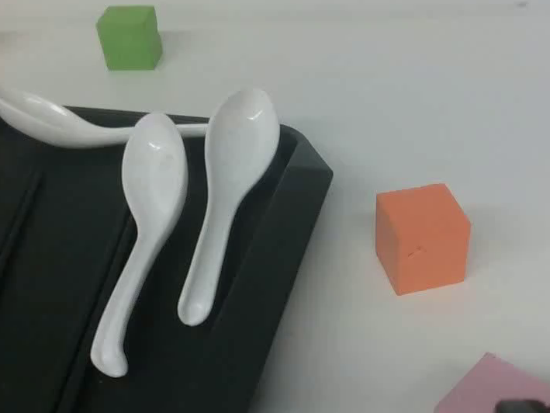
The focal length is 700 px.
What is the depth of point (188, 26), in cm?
58.5
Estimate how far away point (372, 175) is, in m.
0.40
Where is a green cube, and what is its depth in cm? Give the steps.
Position in the image: (128, 21)
Endpoints: (99, 38), (160, 36)
Size in the image = √((160 − 99)² + (38 − 36)²) = 61 px
Actual size ≈ 4.5 cm
Depth = focal length × actual size / size in the image = 700 × 4.5 / 61 = 51.6 cm
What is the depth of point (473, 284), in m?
0.33
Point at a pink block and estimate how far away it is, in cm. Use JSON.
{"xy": [493, 382], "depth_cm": 24.1}
